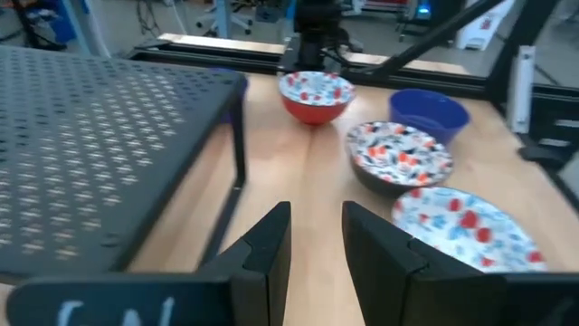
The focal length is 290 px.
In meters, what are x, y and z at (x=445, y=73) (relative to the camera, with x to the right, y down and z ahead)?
(0.336, -0.202, 0.636)

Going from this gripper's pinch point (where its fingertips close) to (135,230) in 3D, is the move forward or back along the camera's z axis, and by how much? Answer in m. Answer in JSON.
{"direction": "forward", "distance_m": 0.032}

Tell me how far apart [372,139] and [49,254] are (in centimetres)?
34.6

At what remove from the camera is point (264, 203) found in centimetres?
34.3

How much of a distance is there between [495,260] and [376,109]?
0.328 meters

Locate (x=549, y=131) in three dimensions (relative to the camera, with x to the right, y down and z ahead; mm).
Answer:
(528, -71, 594)

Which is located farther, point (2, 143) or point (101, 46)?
point (101, 46)

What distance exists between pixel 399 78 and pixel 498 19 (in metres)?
3.938

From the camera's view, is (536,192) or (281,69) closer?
(536,192)

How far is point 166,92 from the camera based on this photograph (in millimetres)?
247

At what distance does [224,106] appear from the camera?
243 millimetres

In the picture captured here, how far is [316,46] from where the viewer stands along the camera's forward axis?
0.564 m

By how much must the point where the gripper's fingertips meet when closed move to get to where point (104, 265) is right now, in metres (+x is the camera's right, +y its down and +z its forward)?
(-0.091, 0.024, 0.016)

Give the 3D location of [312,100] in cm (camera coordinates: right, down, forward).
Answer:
(3.5, -11.3, 50.2)

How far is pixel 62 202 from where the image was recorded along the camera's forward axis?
0.151m

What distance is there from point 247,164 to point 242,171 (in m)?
0.011

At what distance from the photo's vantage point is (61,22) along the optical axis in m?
2.867

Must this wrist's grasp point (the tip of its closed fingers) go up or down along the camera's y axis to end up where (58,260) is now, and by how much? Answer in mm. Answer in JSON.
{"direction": "down", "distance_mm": 22}

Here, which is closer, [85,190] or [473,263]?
[85,190]

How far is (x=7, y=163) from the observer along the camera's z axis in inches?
6.74

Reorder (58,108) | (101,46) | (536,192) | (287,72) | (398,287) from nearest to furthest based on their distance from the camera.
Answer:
(398,287) → (58,108) → (536,192) → (287,72) → (101,46)

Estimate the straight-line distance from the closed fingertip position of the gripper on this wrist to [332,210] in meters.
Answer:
0.237

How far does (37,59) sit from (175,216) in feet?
0.671

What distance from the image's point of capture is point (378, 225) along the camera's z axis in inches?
3.24

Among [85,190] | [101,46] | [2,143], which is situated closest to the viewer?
[85,190]

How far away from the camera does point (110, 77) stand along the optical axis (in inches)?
10.39

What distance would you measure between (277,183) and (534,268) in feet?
0.856
